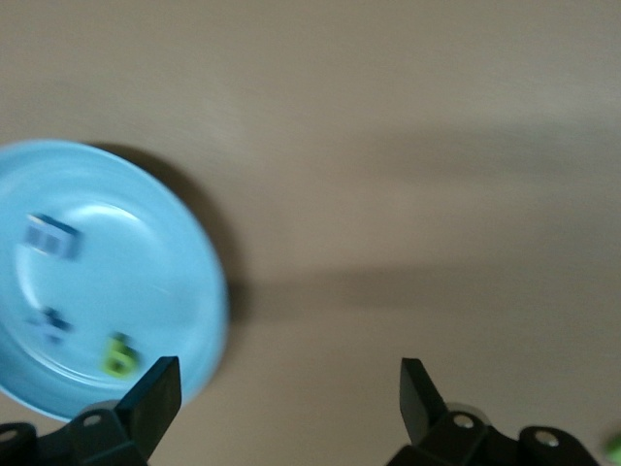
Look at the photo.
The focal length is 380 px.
Which direction and how far sideways to align the fingertips with the yellow-green letter @ (117,355)? Tell me briefly. Just about 132 millimetres left.
Along the gripper's pointing direction, would the yellow-green letter @ (117,355) lie beyond a 50 millimetres advance? yes
